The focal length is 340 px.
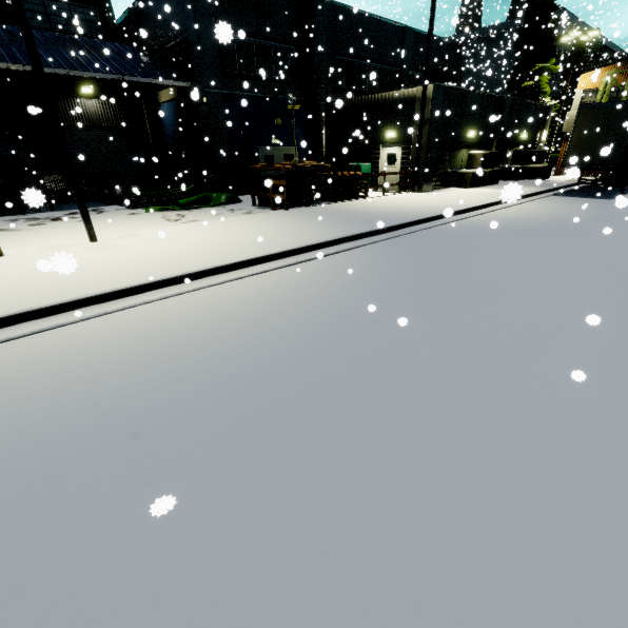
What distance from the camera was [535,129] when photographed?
26.0 metres

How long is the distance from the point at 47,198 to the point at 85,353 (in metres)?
15.5

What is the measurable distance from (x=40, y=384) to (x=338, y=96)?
24790 mm

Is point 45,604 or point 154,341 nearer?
point 45,604

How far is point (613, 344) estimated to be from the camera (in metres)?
4.56

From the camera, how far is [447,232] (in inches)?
433

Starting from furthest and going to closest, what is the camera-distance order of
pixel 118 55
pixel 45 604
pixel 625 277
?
pixel 118 55 → pixel 625 277 → pixel 45 604

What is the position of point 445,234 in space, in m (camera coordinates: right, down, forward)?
(4.19, -2.52, 10.73)

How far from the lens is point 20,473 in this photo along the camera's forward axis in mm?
2919

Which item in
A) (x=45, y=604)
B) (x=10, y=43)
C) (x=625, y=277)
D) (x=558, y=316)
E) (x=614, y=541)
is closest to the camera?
(x=45, y=604)

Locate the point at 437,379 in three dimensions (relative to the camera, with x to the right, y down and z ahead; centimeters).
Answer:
(147, 78, 394)

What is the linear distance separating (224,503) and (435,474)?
5.68 ft

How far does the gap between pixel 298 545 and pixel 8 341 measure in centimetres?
533

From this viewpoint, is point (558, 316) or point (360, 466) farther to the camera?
point (558, 316)

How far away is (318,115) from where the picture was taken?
21159 mm

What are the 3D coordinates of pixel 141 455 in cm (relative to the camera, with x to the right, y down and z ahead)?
(-156, 129, 305)

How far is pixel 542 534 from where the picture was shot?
7.57 ft

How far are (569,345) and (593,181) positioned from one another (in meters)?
31.9

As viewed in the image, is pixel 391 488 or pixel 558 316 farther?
pixel 558 316

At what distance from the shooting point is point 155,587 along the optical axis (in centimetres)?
211

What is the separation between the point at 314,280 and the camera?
7.12 m

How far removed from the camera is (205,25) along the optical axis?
1657 cm

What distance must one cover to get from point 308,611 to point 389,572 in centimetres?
56
